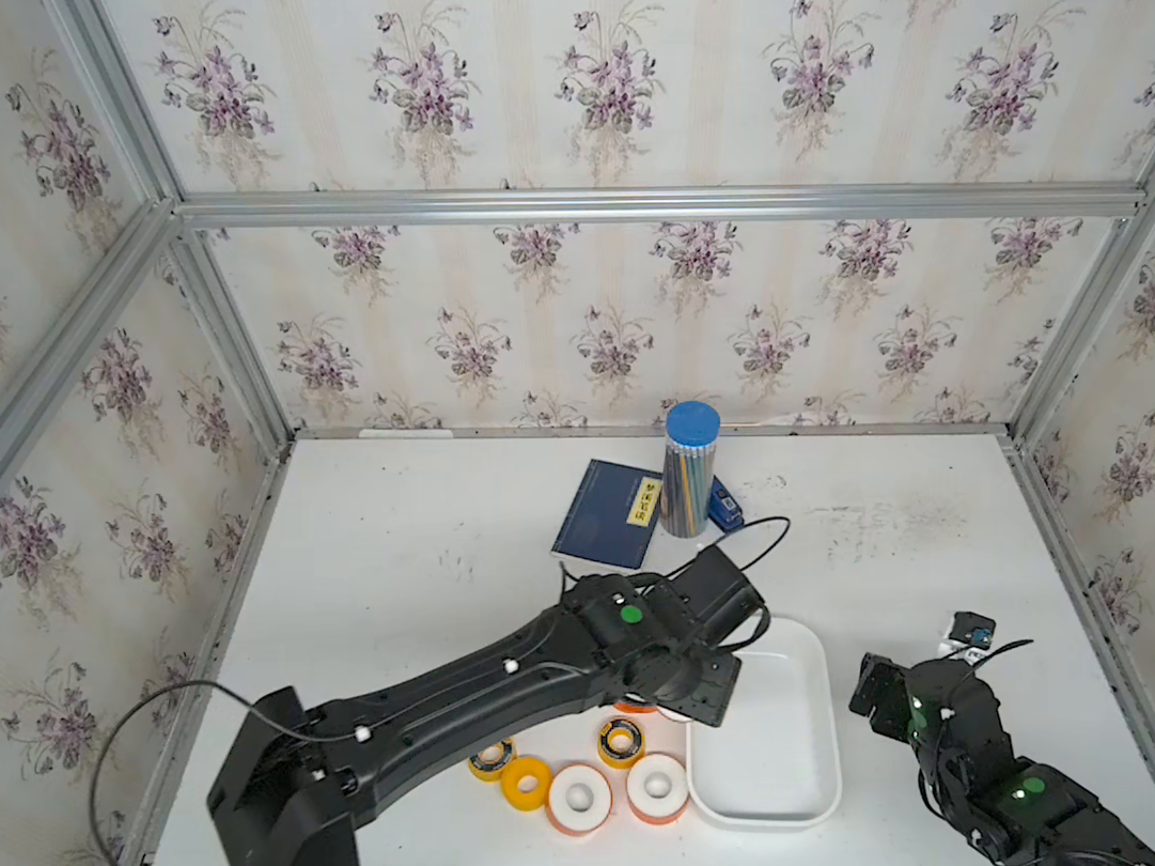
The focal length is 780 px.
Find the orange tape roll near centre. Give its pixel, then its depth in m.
(579, 797), 0.864 m
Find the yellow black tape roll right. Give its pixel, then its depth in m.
(621, 743), 0.904 m
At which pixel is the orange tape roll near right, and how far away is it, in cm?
(656, 781), 87.5 cm
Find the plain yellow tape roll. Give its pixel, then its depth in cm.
(526, 782), 87.8 cm
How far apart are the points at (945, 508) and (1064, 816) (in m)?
0.619
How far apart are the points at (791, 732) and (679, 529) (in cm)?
31.5
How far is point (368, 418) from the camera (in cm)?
125.1
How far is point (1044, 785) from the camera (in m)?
0.611
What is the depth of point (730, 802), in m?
0.855
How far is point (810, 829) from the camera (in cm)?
83.8
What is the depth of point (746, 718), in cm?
91.7
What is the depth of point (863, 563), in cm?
108.5
